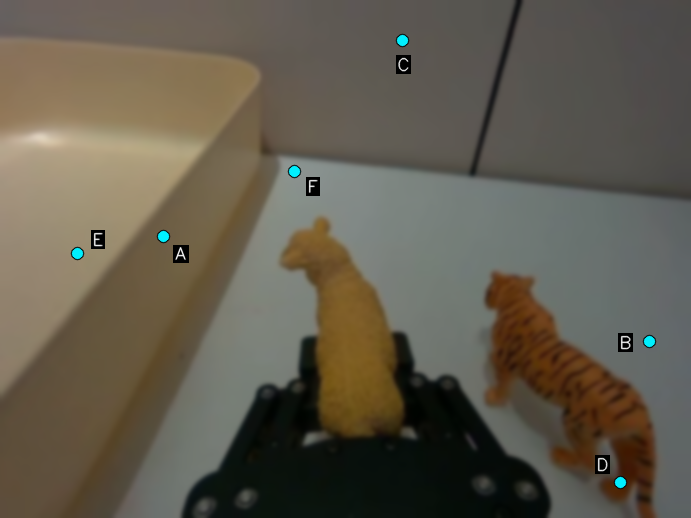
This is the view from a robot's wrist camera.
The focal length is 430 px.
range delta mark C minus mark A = 13.5 cm
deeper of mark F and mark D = Mark F
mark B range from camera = 26.0 cm
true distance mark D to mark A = 22.6 cm
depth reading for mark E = 28.6 cm
